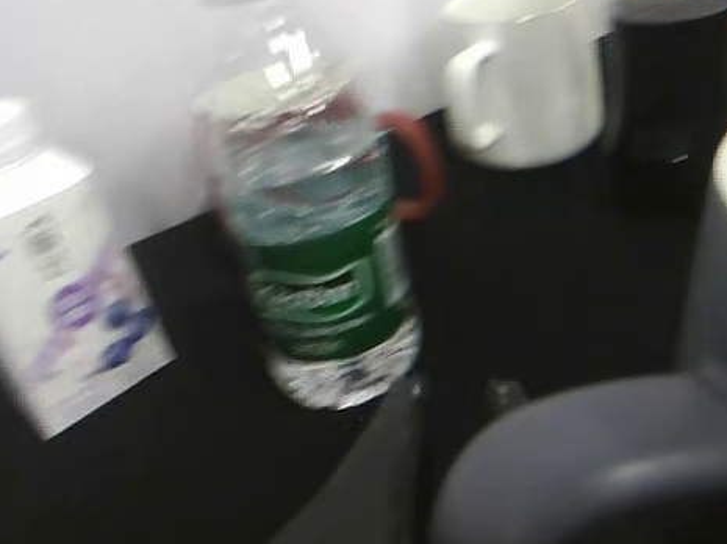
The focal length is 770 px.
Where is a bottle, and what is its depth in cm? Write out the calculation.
Location: (300, 161)
Edges: (215, 183), (384, 142)
Size in the image = √((384 − 215)² + (183 − 142)²) = 174 px
Real size ≈ 5.9 cm
Depth = focal length × real size / size in the image = 770 × 5.9 / 174 = 26.1 cm
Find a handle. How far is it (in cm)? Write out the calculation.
Location: (477, 135)
Edges: (472, 46), (475, 151)
Size in the image = √((475 − 472)² + (151 − 46)²) = 105 px
Real size ≈ 5.7 cm
Depth = focal length × real size / size in the image = 770 × 5.7 / 105 = 41.8 cm
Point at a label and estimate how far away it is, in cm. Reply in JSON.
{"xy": [64, 311], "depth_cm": 29.7}
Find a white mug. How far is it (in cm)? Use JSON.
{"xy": [522, 83], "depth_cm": 42.7}
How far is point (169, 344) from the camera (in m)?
0.346
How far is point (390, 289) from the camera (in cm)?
28.2
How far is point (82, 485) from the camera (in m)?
0.281
